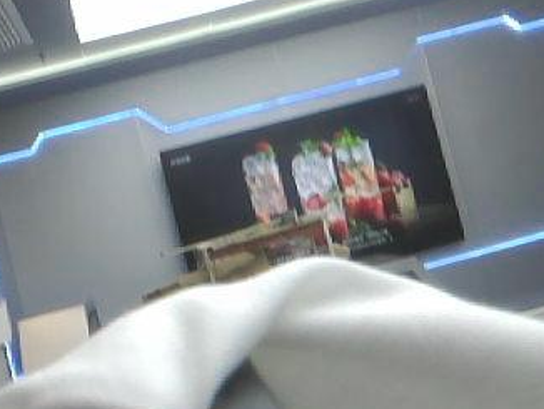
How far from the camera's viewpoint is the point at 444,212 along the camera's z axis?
224.02 inches

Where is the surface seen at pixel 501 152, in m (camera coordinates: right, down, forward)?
(1.522, -0.352, 5.748)

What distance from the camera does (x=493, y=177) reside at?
5.71 metres

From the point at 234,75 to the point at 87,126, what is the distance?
1.12 metres

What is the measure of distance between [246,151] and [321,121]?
56.4cm

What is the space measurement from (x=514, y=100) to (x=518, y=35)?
0.47 meters

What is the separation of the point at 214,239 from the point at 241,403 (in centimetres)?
560.5

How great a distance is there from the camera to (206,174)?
5.74 metres

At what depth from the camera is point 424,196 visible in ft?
18.74

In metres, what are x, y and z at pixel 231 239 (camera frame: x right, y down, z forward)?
(-0.282, 0.242, 5.682)

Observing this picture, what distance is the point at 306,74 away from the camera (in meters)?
5.89

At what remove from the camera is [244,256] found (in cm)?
565.5

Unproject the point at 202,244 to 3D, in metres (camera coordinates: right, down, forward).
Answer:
(-0.477, 0.278, 5.679)

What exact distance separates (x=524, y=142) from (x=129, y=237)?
2.75 metres

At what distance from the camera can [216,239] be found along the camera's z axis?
568.2cm

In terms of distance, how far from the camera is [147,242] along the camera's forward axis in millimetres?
5691

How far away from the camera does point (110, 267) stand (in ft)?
18.55

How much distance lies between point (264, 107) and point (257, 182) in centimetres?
55.1
